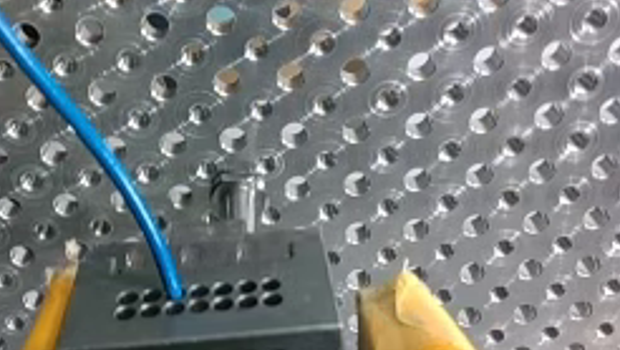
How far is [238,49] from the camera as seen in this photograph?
0.233 m

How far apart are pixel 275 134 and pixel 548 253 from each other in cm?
10.7

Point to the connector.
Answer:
[197, 310]

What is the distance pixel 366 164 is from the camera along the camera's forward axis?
25.6 cm

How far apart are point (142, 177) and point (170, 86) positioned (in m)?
0.034

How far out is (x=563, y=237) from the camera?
10.95 inches

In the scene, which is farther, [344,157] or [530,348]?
[530,348]

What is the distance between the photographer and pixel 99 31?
0.751 feet

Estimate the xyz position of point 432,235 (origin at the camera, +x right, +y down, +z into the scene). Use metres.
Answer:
(0.042, 0.021, 0.271)

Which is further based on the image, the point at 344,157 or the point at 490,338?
the point at 490,338

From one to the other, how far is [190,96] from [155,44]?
0.067 feet

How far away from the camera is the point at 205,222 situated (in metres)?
0.262

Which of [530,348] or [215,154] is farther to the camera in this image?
[530,348]

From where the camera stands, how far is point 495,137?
254mm

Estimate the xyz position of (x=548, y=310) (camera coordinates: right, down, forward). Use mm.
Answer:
(87, 50, 292)

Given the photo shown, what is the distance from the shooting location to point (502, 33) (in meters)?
0.238

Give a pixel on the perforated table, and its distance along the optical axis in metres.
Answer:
(512, 56), 0.241 metres

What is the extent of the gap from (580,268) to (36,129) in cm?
19.7

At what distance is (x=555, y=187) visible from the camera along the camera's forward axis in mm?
265

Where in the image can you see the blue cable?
(59, 96)
